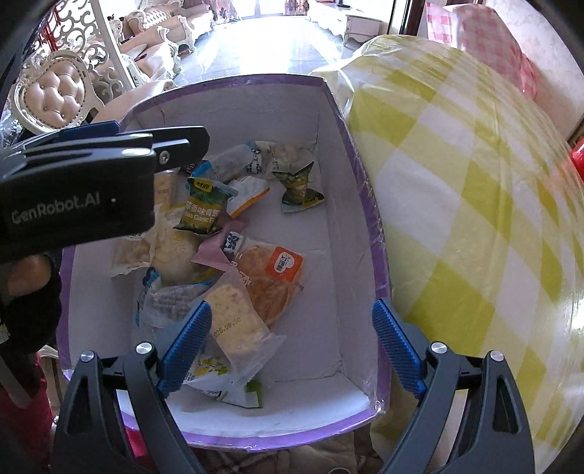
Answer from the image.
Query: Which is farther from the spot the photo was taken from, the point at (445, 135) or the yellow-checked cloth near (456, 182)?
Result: the point at (445, 135)
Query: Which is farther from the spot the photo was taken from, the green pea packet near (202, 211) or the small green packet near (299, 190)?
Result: the small green packet
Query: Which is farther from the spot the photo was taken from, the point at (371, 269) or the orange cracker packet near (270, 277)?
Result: the orange cracker packet near (270, 277)
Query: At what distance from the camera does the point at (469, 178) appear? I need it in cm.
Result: Roughly 13.0cm.
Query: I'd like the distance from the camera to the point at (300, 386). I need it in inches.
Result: Maybe 7.0in.
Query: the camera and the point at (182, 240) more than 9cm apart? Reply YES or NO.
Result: YES
